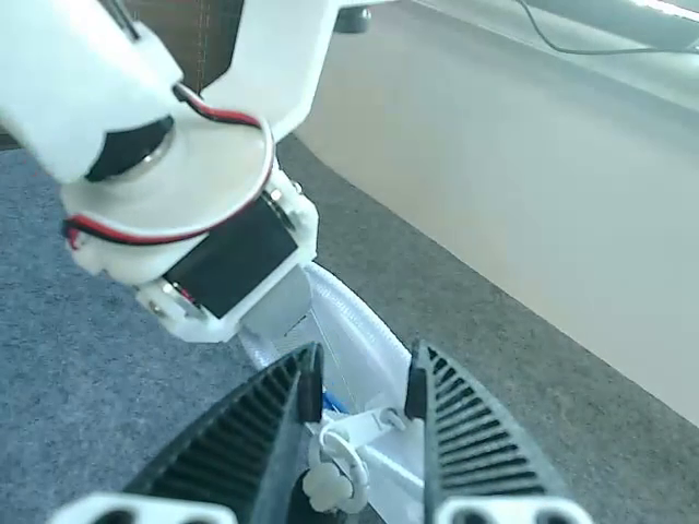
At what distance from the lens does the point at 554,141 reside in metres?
0.482

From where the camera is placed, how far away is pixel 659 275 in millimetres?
442

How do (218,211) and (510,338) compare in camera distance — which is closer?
(218,211)

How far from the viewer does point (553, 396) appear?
437 millimetres

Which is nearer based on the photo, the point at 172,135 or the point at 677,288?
the point at 172,135

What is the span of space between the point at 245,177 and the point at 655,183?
413mm

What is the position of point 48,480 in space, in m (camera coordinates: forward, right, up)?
(0.286, -0.183, -0.127)

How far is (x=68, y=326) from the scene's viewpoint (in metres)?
0.379

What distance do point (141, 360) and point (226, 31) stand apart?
544mm

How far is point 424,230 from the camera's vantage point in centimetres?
62.9

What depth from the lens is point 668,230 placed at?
16.81 inches

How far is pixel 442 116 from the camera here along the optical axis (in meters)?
0.572

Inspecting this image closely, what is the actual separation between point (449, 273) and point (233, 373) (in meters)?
0.280

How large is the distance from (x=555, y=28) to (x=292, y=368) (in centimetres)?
43.7

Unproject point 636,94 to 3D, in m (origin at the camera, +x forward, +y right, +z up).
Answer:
(0.416, 0.231, 0.142)

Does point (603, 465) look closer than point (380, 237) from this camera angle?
Yes

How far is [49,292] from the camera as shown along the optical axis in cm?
40.4
